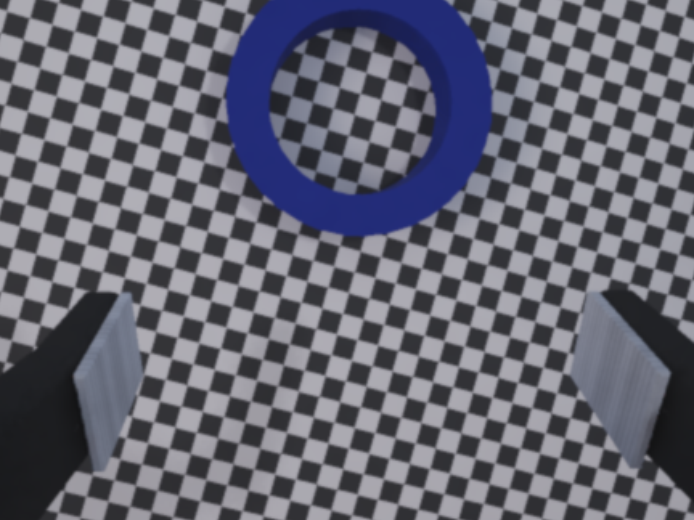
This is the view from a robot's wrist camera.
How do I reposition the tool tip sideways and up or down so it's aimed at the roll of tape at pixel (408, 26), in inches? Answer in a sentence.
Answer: Move 1.2 inches right and 1.8 inches up.
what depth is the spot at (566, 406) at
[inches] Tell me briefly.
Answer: Estimated at 10.6 inches.
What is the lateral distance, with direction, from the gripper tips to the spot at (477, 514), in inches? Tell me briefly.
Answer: Maybe 2.7 inches right.
